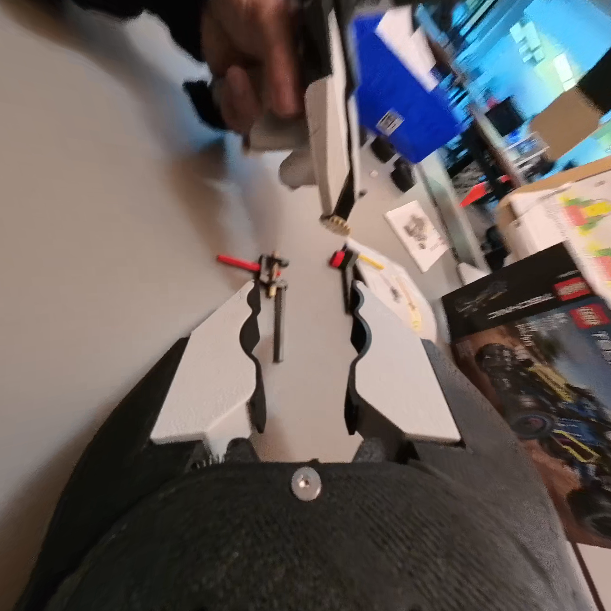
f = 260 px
Quick one: depth of point (277, 115)? In centimeters, please. Answer in a sentence.
The depth of point (277, 115) is 15.0 cm.
Would you say point (336, 455) sits under 10 cm away from the camera? (yes/no)
No
depth of point (95, 58)
In centimeters, please. Answer in a sentence.
The camera is separated from point (95, 58) by 18.8 cm.
